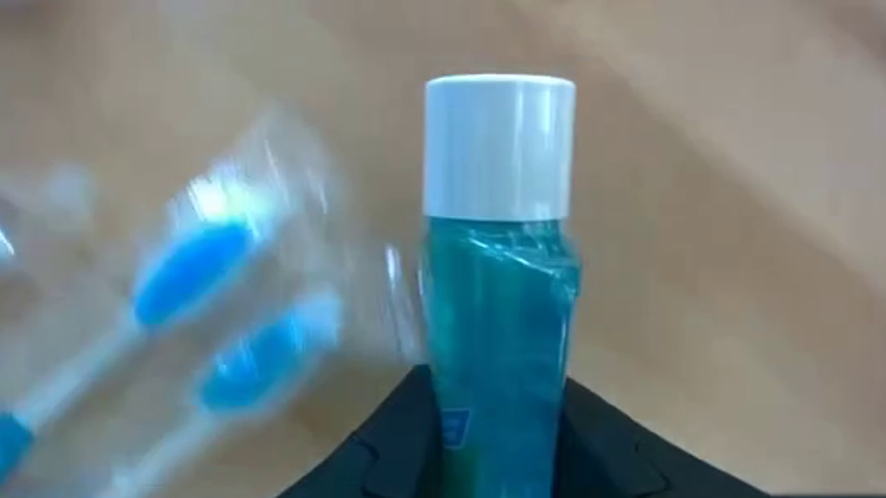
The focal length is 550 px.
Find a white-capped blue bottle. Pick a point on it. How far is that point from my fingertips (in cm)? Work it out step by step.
Where the fingertips would meet: at (493, 392), depth: about 10.9 cm
White-capped blue bottle: at (500, 259), depth: about 7.4 cm
Forward = object depth - fingertip depth = 7.4 - 10.9 = -3.5 cm
Right of the fingertips: about -0.2 cm
Down from the fingertips: about -2.4 cm
Distance = sqrt(forward^2 + right^2 + down^2) = sqrt((-3.5)^2 + (-0.2)^2 + (-2.4)^2) = 4.2 cm
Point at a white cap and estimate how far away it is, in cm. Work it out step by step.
Pixel: (500, 117)
Edges: (496, 220), (501, 75)
Size in the image = sqrt((501 - 496)^2 + (220 - 75)^2) = 145 px
Physical size: about 1.9 cm
Depth = focal length * physical size / size in the image = 550 * 1.9 / 145 = 7.2 cm
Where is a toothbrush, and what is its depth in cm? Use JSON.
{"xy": [260, 370], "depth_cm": 10.9}
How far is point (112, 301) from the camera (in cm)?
10.5
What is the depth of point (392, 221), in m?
0.107
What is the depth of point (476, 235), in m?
0.076
